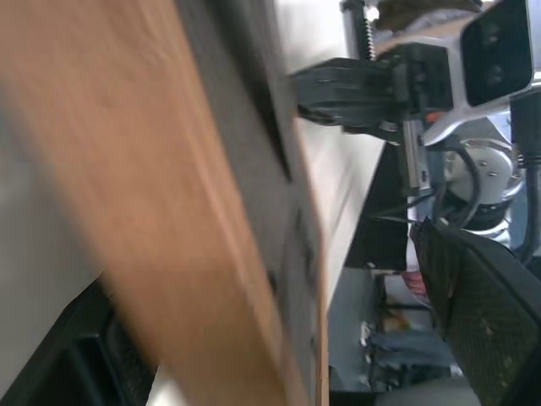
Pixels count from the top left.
- 10 centimetres — is pixel (150,388) closer than that to the camera?
= yes
- How far is pixel (143,82) from where the picture was taken in centimeters? Digits only.
= 4.1
- Identify whichever of pixel (486,355) and pixel (424,258) lies farther from the camera.
= pixel (424,258)
